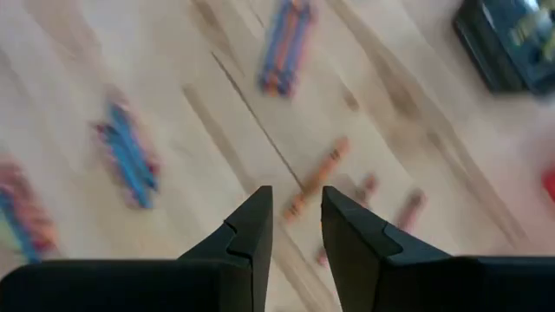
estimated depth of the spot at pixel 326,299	25.3 centimeters
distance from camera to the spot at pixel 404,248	6.3 centimeters
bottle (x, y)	can't see any bottle
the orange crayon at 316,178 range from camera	25.9 centimeters
